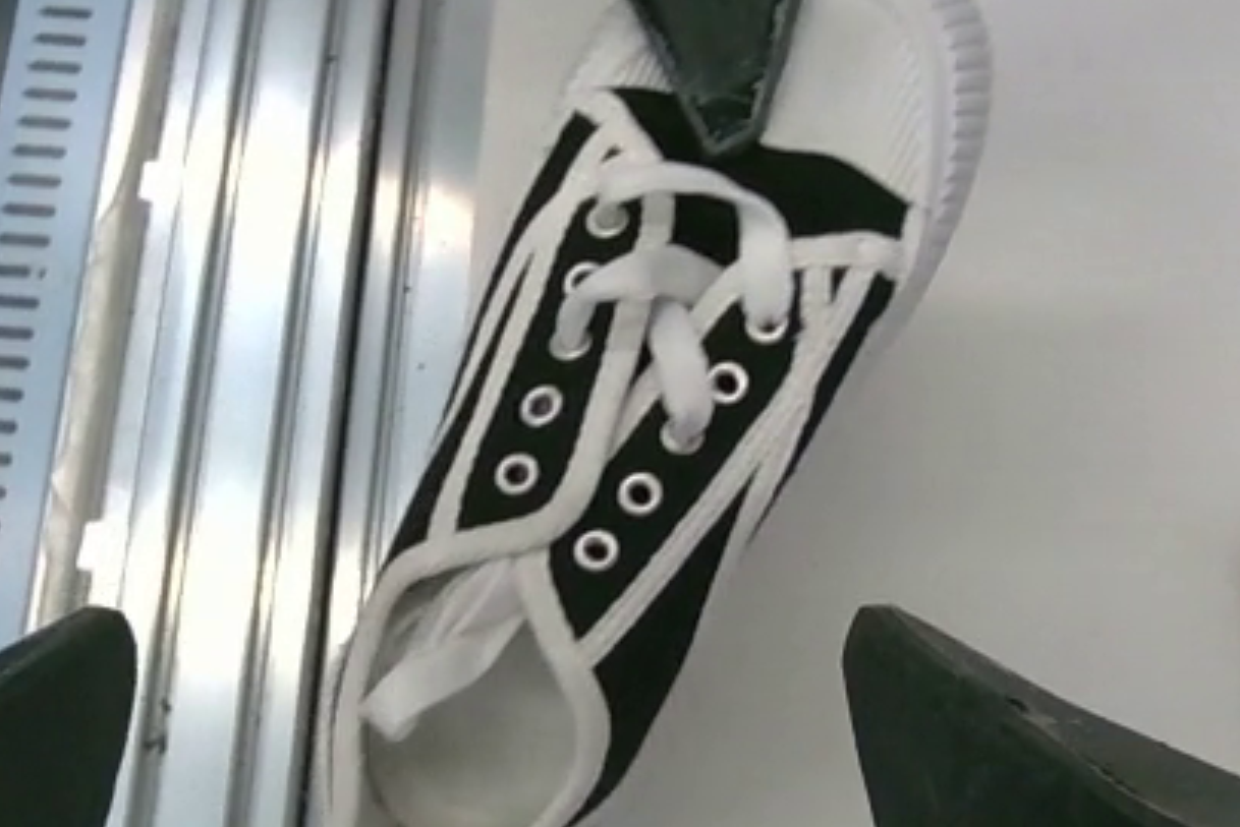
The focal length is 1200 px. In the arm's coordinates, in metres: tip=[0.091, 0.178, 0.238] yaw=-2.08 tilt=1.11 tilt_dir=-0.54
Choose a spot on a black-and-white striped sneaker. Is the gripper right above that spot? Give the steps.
Black-and-white striped sneaker: at (682, 306)
Where the gripper would land: (460, 694)
Error right in the image ~ 0.045 m
Error up in the image ~ 0.080 m
Image right, in the arm's axes = (cos(yaw), sin(yaw)) = (cos(-2.08), sin(-2.08)) = (-0.487, -0.873)
Image up, in the arm's axes = (-sin(yaw), cos(yaw)) = (0.873, -0.487)
Move = error right * image right + error up * image up = 0.045 * (-0.487, -0.873) + 0.080 * (0.873, -0.487) = (0.048, -0.078) m
Target = tip + move = (0.091, 0.178) + (0.048, -0.078) = (0.139, 0.100) m
Length of the move = sqrt(0.048**2 + (-0.078)**2) = 0.092 m
Lined up (within 0.02 m)? 0.092 >= 0.02, so no
